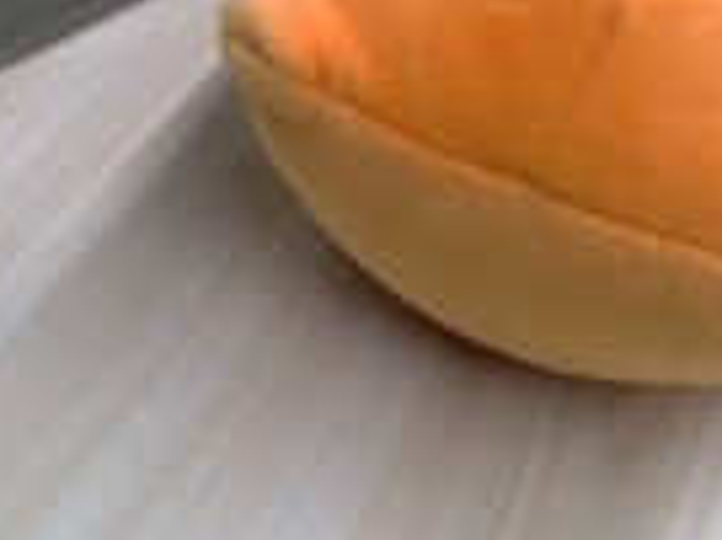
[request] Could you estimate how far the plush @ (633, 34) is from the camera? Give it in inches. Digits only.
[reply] 7
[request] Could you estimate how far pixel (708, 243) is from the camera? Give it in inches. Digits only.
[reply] 7
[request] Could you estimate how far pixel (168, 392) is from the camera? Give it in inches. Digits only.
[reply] 8
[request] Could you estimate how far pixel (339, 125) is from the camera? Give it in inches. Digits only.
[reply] 7
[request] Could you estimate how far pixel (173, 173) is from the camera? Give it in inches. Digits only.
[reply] 10
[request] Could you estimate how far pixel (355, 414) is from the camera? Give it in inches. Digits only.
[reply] 9
